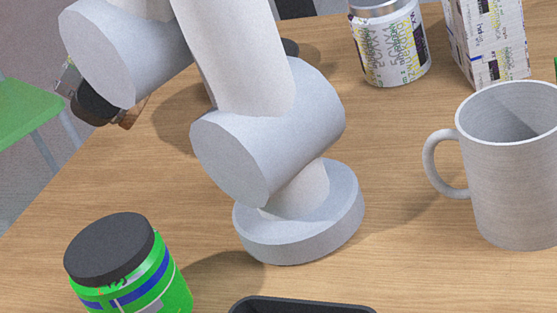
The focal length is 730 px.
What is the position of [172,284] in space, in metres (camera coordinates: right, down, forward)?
(-0.093, 0.113, 0.647)

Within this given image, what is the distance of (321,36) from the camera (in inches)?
41.73

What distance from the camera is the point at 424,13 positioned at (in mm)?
1019

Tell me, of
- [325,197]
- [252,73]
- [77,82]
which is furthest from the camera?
[77,82]

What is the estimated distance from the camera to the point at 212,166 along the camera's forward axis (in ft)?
2.22

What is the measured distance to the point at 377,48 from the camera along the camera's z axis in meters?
0.85

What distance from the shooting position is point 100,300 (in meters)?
0.61

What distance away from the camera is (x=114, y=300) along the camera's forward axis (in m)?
0.61

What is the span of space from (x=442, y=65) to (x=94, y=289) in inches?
19.84

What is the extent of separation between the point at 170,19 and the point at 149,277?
0.22 m

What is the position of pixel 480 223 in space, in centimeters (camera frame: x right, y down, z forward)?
(17.5, 5.8, 63.6)

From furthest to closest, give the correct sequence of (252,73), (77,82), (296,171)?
(77,82) > (296,171) > (252,73)

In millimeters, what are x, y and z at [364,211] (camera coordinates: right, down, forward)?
(85, 54, 721)

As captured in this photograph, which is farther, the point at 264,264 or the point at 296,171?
the point at 264,264

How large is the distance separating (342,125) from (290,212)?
94 mm

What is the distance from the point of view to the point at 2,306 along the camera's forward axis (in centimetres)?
77.8

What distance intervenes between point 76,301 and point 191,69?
46.1cm

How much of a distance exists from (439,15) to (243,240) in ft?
1.56

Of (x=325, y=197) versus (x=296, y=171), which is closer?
(x=296, y=171)

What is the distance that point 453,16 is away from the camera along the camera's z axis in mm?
820

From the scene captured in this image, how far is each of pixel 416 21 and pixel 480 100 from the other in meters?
0.25

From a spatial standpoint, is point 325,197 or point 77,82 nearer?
point 325,197

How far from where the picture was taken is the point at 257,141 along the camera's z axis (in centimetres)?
61.4
